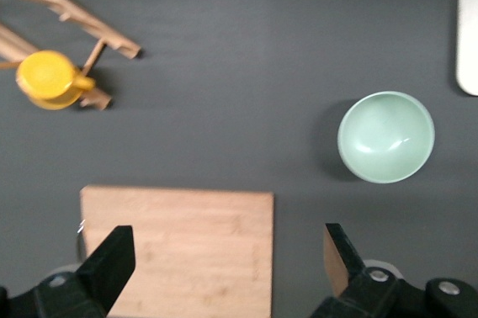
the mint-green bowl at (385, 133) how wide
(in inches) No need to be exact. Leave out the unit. 5
